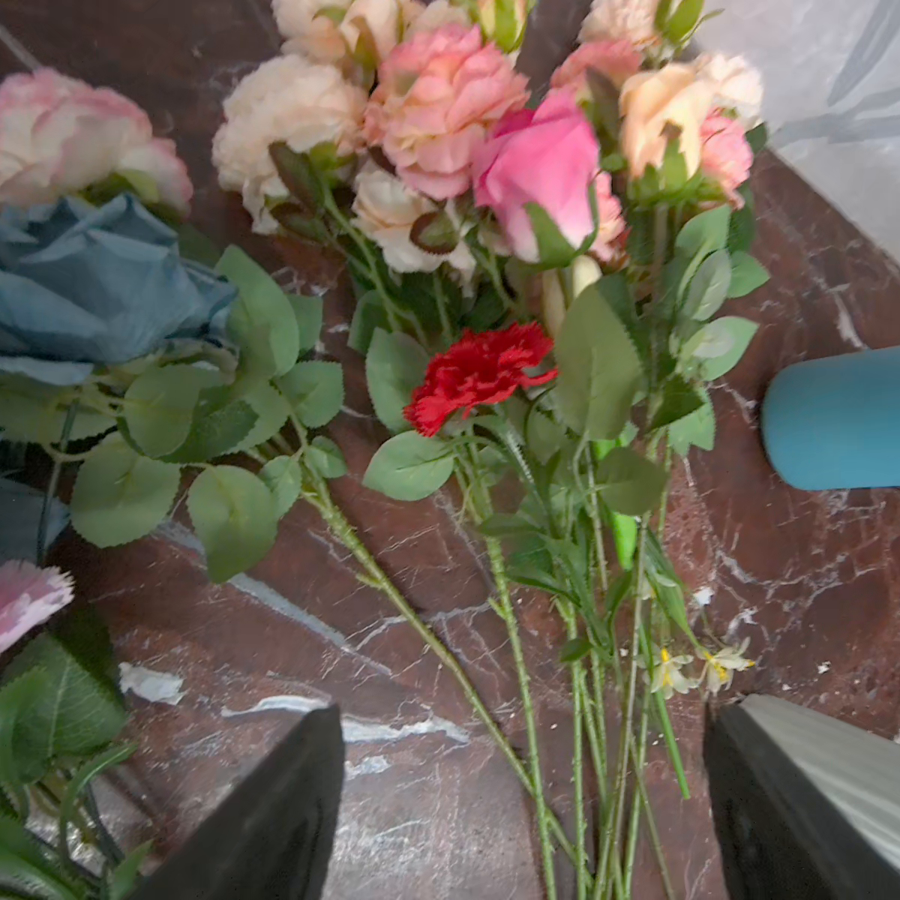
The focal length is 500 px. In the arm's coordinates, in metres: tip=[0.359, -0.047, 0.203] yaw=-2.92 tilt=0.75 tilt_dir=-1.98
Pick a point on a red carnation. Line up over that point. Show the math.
Red carnation: pixel (477, 373)
Where the gripper would land: (349, 590)
Offset right in the image ≈ 0.033 m
Offset up in the image ≈ 0.092 m
Image right, in the arm's axes = (cos(yaw), sin(yaw)) = (cos(-2.92), sin(-2.92)) = (-0.976, -0.220)
Image up, in the arm's axes = (-sin(yaw), cos(yaw)) = (0.220, -0.976)
Move = offset right × image right + offset up × image up = 0.033 × (-0.976, -0.220) + 0.092 × (0.220, -0.976) = (-0.012, -0.097) m
New position = tip + move = (0.359, -0.047) + (-0.012, -0.097) = (0.347, -0.144) m
Distance to move = √((-0.012)² + (-0.097)²) = 0.098 m
Lined up before the move (within 0.02 m)? 0.098 ≥ 0.02, so no
